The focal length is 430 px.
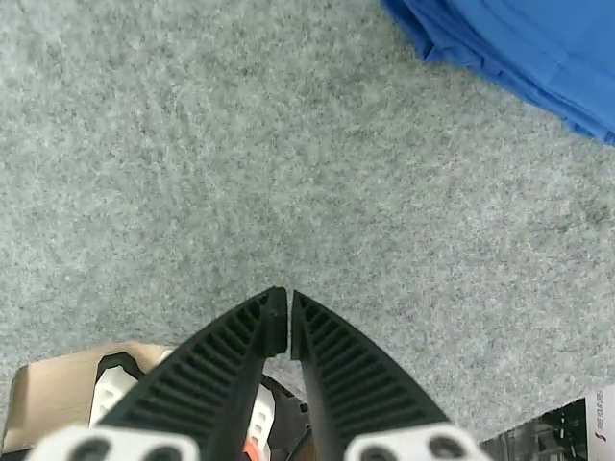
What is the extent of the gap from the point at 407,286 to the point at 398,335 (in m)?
0.029

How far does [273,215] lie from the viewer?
221mm

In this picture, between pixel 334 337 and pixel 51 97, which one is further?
pixel 51 97

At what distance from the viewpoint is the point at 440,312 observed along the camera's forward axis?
0.237 meters

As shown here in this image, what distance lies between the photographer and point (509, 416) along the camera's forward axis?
0.810ft

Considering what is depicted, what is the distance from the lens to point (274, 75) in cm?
20.5

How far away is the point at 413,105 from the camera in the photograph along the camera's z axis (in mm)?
213

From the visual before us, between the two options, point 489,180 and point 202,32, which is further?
point 489,180

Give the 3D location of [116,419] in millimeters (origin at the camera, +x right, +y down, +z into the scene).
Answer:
(-36, 34, 79)

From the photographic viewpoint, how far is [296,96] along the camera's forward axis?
20.9cm

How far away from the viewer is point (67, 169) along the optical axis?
0.703ft

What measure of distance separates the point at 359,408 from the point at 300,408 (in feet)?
0.650

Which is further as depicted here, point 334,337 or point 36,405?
point 36,405

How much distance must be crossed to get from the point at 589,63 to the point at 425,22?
7.1 centimetres

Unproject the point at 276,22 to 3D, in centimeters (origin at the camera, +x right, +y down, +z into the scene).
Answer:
(-1.9, -9.5, 19.8)

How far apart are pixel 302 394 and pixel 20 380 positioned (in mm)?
169

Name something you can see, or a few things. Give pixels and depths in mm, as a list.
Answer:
- blue shirt (519, 58): 179 mm

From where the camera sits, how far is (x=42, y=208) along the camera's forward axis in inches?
8.64
